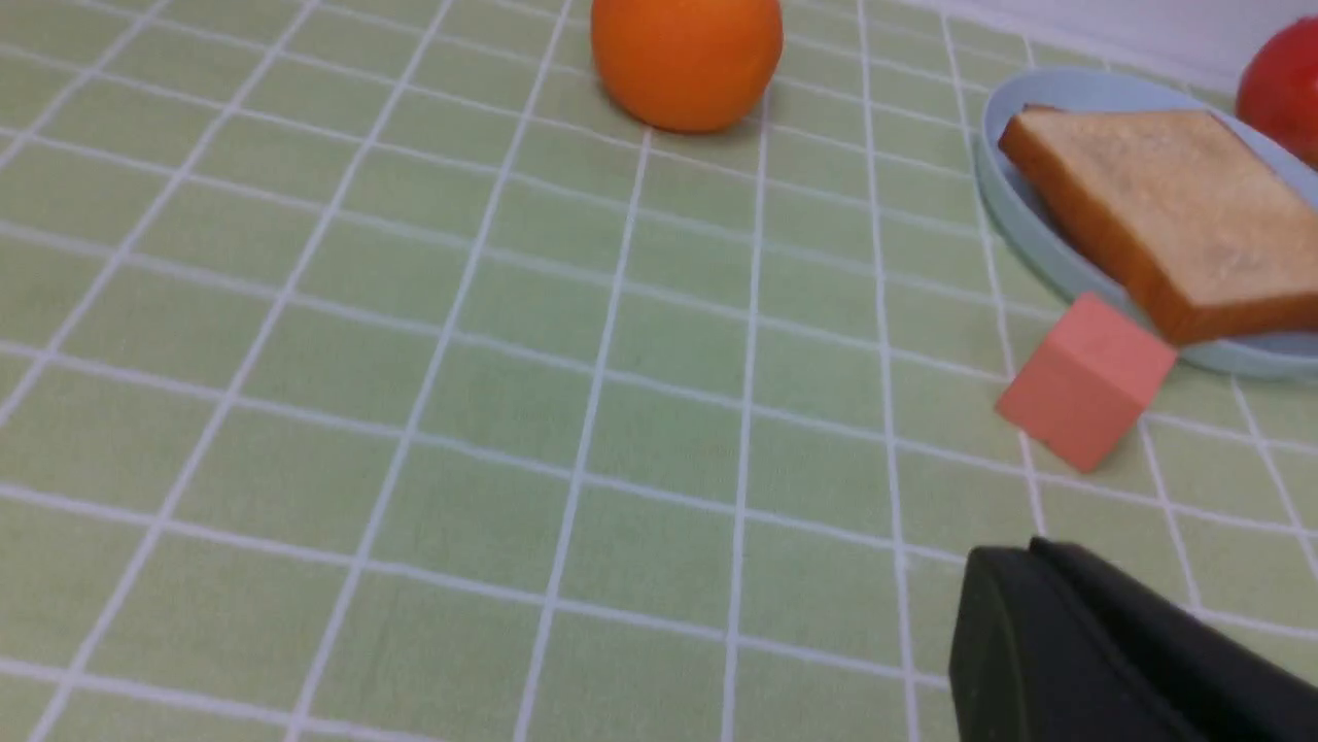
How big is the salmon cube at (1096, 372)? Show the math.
Actual span ≈ 4.7 cm
Opposite edges: (1044, 442), (1134, 321)
Span in the image = √((1134 − 1044)² + (442 − 321)²) = 151 px
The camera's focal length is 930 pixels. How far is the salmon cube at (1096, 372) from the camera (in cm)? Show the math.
Depth = focal length × actual span / span in the image = 930 × 4.7 / 151 = 28.9 cm
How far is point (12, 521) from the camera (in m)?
0.209
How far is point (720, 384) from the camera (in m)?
0.288
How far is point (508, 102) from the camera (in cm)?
35.9
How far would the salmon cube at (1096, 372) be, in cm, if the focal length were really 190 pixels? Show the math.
Depth = focal length × actual span / span in the image = 190 × 4.7 / 151 = 5.9 cm
